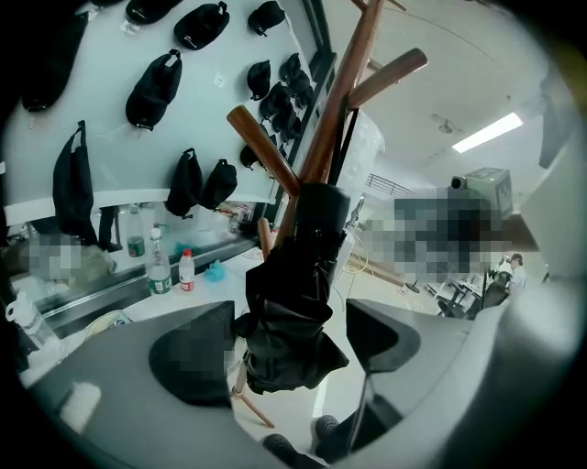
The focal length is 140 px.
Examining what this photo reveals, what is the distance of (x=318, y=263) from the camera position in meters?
0.091

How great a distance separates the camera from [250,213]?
1.298 m

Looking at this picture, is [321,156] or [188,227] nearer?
[321,156]

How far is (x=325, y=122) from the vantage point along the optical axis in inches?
4.44

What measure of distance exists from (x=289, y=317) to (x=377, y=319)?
0.059 meters

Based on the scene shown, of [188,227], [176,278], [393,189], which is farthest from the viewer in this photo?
[393,189]

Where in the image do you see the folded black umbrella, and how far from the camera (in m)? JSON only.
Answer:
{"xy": [292, 311], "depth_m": 0.089}

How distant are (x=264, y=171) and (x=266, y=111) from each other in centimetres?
41.8

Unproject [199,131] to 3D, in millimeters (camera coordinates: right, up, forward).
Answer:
(-380, 418, 417)

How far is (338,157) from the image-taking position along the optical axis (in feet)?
0.403

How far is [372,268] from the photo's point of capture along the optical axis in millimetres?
2839

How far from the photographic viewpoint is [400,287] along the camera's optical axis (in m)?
2.481

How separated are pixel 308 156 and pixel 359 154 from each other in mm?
439

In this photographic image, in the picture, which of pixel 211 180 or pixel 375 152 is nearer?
pixel 375 152

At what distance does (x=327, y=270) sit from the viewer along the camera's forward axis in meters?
0.094

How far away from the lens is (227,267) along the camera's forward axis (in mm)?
810

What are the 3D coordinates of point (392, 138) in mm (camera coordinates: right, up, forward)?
(2235, 2192, 2389)

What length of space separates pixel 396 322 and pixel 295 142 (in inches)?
52.35
